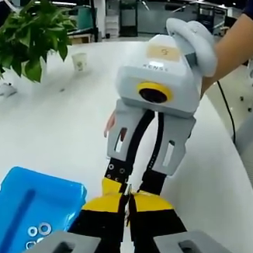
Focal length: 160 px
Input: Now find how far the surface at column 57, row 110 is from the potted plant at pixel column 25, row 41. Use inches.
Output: 8.4 in
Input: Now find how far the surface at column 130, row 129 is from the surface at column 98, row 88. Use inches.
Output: 15.4 in
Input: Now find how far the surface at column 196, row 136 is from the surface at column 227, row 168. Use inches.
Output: 4.0 in
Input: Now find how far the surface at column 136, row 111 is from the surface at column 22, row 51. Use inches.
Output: 17.0 in
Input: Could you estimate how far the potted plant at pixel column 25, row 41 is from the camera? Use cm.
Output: 32.4 cm
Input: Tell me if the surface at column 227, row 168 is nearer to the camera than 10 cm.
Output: no
